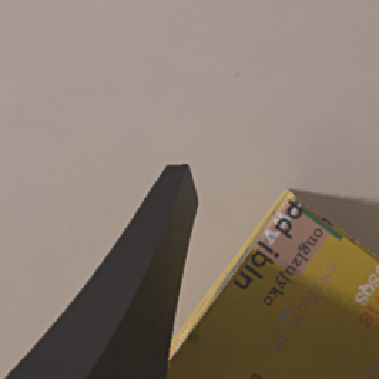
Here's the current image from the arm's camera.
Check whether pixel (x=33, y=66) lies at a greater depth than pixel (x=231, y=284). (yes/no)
yes
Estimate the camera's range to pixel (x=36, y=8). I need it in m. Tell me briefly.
0.191 meters, roughly.
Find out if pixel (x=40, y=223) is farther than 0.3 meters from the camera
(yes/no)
no
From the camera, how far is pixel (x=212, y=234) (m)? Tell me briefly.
It's roughly 0.186 meters from the lens.
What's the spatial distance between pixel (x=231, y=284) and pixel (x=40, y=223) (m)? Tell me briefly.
The distance is about 0.084 meters.
